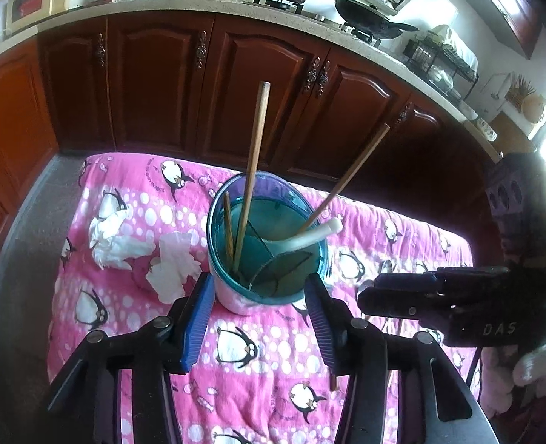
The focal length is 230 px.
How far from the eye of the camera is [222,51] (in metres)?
0.622

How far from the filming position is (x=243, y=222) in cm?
22.7

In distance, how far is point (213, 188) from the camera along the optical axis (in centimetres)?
32.2

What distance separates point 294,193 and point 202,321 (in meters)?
0.175

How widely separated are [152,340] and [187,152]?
1.038 meters

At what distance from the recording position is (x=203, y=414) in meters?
0.186

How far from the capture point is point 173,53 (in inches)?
23.45

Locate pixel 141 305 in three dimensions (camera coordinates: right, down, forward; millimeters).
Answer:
(-158, 102, 236)

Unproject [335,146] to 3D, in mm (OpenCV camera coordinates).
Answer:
(284, -339, 990)

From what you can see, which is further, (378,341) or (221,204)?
(221,204)

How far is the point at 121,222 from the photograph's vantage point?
256 mm

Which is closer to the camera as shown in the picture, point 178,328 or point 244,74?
point 178,328

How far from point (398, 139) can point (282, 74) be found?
617 millimetres

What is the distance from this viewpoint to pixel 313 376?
9.92 inches

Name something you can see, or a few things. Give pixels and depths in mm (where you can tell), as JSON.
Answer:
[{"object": "white spoon", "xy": [310, 236], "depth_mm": 218}, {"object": "teal divided utensil holder", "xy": [220, 241]}, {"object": "pink penguin cloth", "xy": [262, 373], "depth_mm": 238}]

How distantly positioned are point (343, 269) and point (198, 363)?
0.851 feet

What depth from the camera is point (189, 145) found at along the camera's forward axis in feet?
3.105

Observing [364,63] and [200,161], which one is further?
[200,161]
